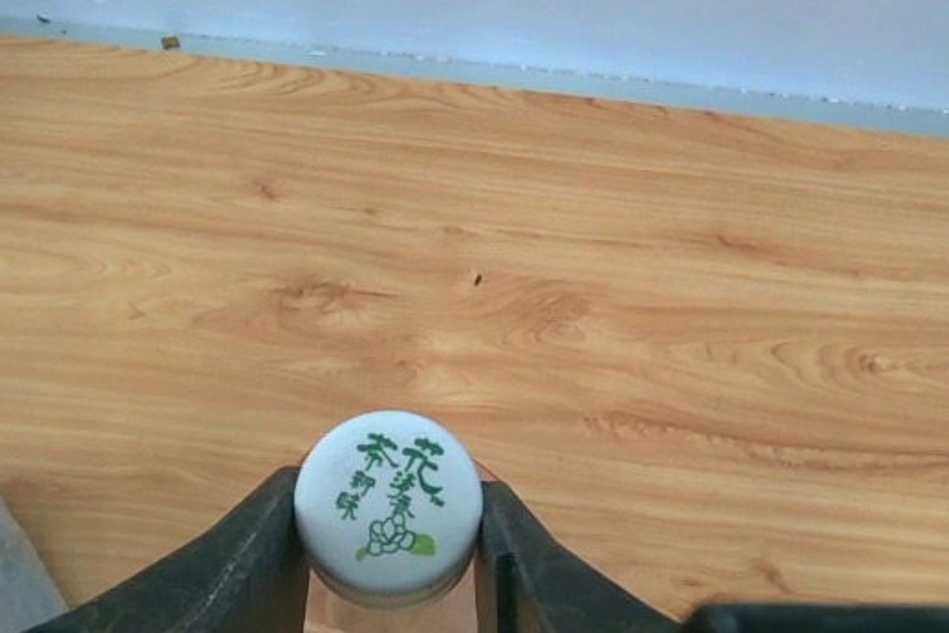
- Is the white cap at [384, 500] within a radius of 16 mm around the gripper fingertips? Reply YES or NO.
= NO
